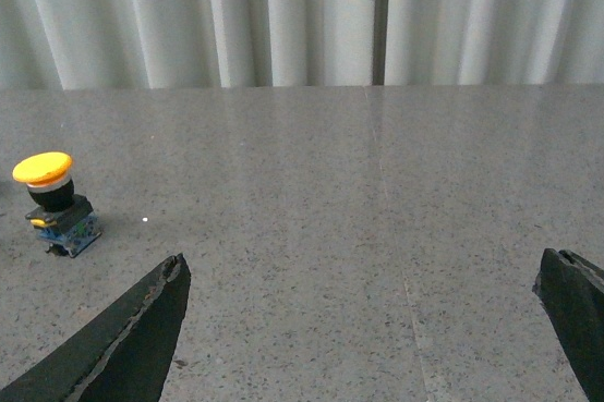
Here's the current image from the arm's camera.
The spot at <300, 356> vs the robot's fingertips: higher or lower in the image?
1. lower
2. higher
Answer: 1.
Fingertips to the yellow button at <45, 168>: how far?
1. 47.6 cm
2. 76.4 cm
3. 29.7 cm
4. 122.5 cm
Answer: 3.
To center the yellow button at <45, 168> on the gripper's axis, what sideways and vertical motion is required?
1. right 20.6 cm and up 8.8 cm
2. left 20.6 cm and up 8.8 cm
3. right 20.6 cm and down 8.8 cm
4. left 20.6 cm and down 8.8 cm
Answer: 4.
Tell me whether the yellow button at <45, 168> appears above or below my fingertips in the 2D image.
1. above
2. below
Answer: 1.
